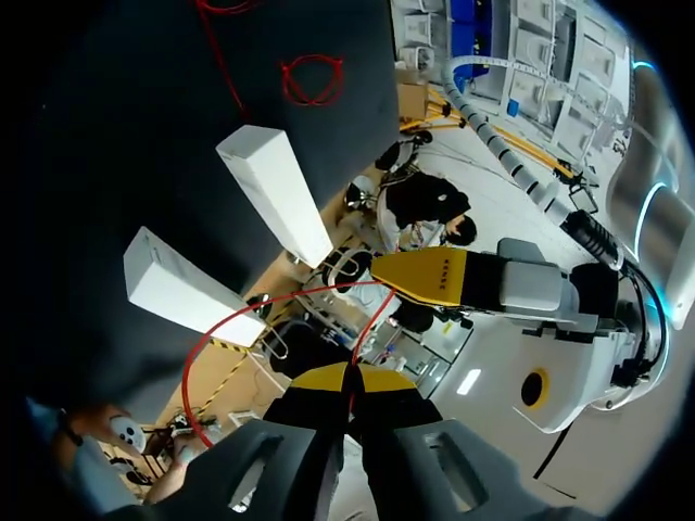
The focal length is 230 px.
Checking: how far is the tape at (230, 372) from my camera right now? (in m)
1.85 m.

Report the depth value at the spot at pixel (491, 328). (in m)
4.50 m.

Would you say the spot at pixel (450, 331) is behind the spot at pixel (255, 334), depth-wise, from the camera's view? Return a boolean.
True

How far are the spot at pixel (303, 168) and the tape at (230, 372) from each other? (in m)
2.19 m.

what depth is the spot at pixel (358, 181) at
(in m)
2.01 m.

